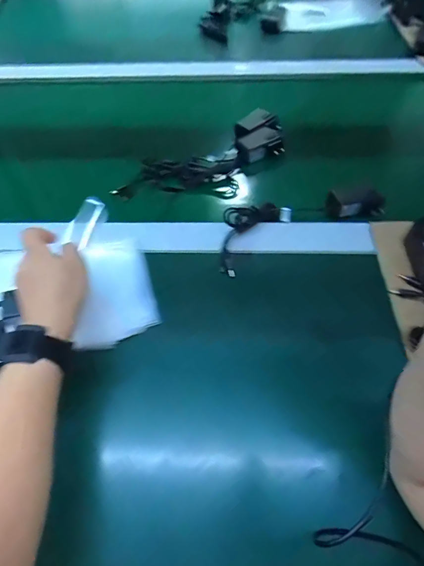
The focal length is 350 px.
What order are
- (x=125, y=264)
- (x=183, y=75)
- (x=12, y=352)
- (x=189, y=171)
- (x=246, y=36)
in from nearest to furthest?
(x=12, y=352)
(x=125, y=264)
(x=189, y=171)
(x=246, y=36)
(x=183, y=75)

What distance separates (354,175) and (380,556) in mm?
537

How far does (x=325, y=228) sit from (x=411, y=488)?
0.31m

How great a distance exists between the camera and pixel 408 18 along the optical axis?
809 mm

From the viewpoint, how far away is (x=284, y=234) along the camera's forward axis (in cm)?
47.5

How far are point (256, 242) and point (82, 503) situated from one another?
37.6cm

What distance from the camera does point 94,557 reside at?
1.213 ft

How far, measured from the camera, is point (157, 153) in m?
1.07

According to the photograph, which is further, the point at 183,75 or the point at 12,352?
the point at 183,75

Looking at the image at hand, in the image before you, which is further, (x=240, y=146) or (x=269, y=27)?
(x=269, y=27)

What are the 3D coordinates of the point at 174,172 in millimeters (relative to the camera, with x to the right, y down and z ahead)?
(-59, -173, 542)

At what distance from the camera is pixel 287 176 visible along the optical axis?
0.78 m

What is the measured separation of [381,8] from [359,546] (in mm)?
1105

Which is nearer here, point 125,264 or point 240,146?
point 125,264

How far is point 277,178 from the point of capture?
800mm

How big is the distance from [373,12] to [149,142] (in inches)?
26.80

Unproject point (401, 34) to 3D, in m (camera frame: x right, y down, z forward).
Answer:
(0.440, -0.577, 0.804)

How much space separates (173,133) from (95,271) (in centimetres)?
69.6

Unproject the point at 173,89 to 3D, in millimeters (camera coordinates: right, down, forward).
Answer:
(-106, -529, 946)

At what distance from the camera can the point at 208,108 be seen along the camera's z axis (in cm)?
92.5

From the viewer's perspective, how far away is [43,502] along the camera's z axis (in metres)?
0.26

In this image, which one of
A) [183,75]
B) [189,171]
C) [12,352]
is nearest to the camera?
[12,352]

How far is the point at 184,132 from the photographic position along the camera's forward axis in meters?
1.00
